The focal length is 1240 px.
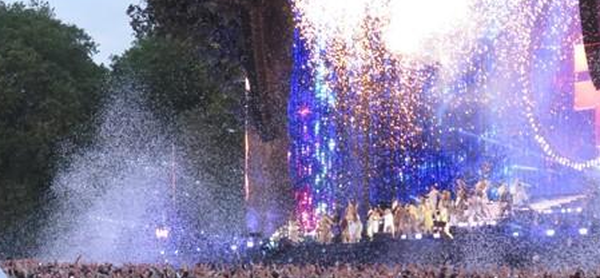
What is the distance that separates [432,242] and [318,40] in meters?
9.99

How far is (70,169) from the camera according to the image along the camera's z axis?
158 feet

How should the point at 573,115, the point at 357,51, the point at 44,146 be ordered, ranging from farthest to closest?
the point at 44,146 > the point at 357,51 > the point at 573,115

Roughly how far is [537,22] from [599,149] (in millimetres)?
4073

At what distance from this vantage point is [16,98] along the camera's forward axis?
1905 inches

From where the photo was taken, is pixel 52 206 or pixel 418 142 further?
pixel 52 206

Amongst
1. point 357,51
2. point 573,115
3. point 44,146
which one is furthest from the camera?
point 44,146

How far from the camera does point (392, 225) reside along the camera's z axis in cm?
3323

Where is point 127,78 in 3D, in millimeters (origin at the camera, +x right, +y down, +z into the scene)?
(-7444, -2624, 54089)

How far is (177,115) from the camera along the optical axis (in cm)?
5193

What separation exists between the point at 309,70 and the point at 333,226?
5.43 meters

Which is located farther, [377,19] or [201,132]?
[201,132]

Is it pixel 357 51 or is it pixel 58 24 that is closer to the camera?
pixel 357 51

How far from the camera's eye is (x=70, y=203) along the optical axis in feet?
159

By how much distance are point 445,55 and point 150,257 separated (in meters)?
15.6

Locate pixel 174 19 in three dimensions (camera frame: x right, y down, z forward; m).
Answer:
(-3.70, -3.52, 36.86)

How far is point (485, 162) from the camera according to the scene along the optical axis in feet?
108

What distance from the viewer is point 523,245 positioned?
1074 inches

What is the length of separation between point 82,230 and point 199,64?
317 inches

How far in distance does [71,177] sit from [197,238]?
307 inches

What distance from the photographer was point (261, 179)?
38367 millimetres

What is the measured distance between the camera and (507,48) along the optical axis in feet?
108

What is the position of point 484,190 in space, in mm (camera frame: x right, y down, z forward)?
(4595, 1281, 30778)
